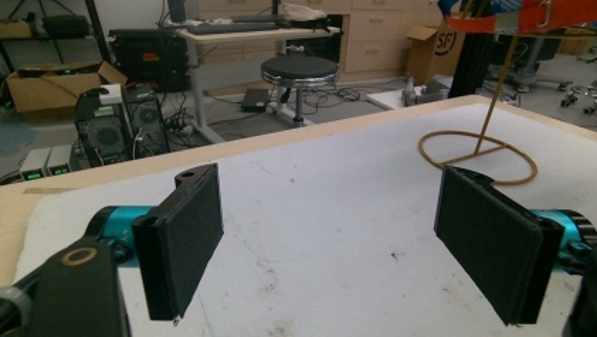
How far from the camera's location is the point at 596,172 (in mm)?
429

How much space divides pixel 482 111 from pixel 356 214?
460 millimetres

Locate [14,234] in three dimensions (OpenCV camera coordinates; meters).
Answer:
(-0.299, 0.069, 0.323)

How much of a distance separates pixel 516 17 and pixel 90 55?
3.14m

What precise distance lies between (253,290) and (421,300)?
0.14m

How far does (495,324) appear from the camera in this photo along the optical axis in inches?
9.10

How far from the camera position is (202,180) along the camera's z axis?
0.09 meters

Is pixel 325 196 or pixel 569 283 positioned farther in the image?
pixel 325 196

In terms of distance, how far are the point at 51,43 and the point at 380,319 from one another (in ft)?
10.71

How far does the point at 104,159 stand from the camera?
137.8 centimetres

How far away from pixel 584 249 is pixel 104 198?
1.328 ft

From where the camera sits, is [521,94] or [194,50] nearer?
[194,50]

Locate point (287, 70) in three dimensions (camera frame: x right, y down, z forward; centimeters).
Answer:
(-4.4, -37.8, 117.9)

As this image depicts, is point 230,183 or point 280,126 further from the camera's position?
point 280,126

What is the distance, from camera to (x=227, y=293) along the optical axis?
0.25 meters

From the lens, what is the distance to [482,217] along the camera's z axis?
0.263ft

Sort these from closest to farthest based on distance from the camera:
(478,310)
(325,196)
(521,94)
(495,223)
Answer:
(495,223) < (478,310) < (325,196) < (521,94)

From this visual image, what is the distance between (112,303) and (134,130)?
5.668ft

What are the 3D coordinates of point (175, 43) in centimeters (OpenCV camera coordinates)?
(-100.7, -102.5, 250.3)

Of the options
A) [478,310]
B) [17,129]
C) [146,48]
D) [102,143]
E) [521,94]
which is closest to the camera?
[478,310]

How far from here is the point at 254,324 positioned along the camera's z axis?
22.8 centimetres

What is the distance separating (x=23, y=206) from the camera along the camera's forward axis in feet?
1.20

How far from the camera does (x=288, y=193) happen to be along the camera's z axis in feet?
1.22
